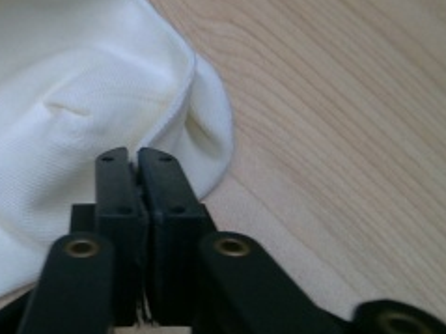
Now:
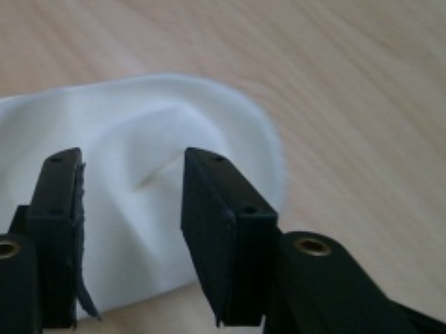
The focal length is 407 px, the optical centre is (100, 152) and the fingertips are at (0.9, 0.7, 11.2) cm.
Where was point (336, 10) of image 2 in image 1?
out of view
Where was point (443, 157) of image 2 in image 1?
[439, 87]
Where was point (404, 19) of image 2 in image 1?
out of view
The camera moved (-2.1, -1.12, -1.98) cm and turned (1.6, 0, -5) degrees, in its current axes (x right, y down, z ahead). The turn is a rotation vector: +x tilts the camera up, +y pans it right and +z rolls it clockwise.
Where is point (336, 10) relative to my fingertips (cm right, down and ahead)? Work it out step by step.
In image 1: out of view, so can't triangulate
Estimated depth: about 20.5 cm
Right of the camera = (x - centre x) * depth / focal length = (336 - 100) * 20.5 / 407 = 11.9 cm
Down from the camera = (y - centre y) * depth / focal length = (10 - 152) * 20.5 / 407 = -7.2 cm
Offset = (right, down, depth) - fingertips = (11.9, -7.2, 20.5) - (0.9, 0.7, 11.2) = (11.0, -7.9, 9.3) cm
Would closing now pinch that exact spot? no
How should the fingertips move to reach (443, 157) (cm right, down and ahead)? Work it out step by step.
In image 1: (439, 87)
Lens distortion: small
Corrected for the turn = (439, 87) rotated by (-1.6, 0, 5) degrees = (442, 128)
Shift in y = 128 - 157 = -29 px
Pixels from centre = 128 - 152 = -24 px
Depth = (focal length * move down - pixels from centre * move ahead) / shift = (407 * (-1.12) - (-24) * (-1.98)) / (-29) = (-455.84 - 47.52) / (-29) = -503.36 / (-29) = 17.4 cm
Right of the camera = (x - centre x) * depth / focal length = (443 - 100) * 17.4 / 407 = 14.7 cm
Down from the camera = (y - centre y) * depth / focal length = (157 - 152) * 17.4 / 407 = 0.2 cm
Offset = (right, down, depth) - fingertips = (14.7, 0.2, 17.4) - (0.9, 0.7, 11.2) = (13.8, -0.5, 6.2) cm
Would closing now pinch that exact spot? no
